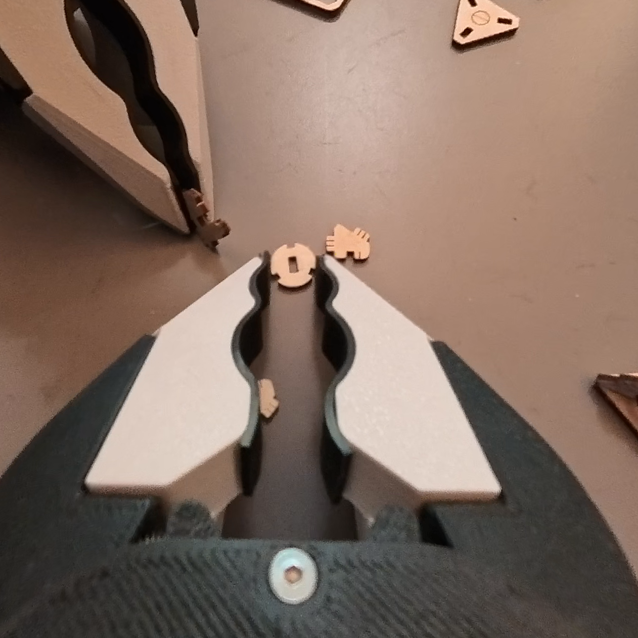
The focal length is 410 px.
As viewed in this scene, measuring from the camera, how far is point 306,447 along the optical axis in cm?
14.3

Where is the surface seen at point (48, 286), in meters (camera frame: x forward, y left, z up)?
(0.154, 0.108, 0.013)

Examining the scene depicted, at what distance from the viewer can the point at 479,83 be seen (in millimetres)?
173

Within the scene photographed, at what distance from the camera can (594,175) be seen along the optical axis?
0.16 metres

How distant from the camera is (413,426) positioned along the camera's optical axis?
7.6 cm

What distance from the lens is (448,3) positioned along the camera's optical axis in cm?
18.1

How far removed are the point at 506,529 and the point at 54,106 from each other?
0.480ft

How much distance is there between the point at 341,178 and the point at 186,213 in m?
0.06

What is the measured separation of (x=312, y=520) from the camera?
0.455 feet

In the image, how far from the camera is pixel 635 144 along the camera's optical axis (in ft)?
0.55

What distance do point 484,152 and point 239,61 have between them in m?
0.11

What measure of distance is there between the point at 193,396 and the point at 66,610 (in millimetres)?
37

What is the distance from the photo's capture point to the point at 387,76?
6.83 inches

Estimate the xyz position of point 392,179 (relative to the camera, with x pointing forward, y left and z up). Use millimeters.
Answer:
(164, -29, 58)

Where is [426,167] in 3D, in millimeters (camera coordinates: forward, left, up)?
(165, -43, 63)

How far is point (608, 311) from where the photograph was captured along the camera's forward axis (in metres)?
0.15

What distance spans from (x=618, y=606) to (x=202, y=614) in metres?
0.05
